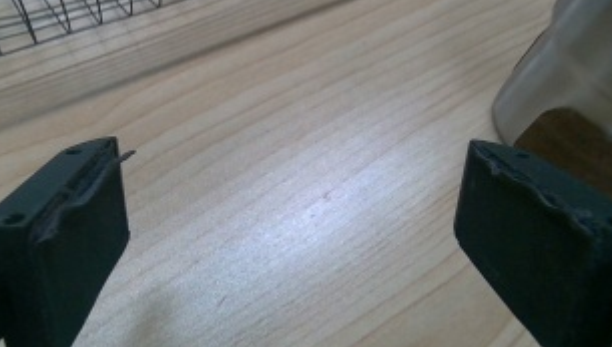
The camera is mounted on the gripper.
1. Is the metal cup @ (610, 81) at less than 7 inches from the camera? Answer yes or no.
yes
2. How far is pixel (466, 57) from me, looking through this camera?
Estimated at 8.2 inches.
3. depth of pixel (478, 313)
I'd say 5.6 inches.
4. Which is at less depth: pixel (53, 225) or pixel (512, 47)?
Pixel (53, 225) sits closer.
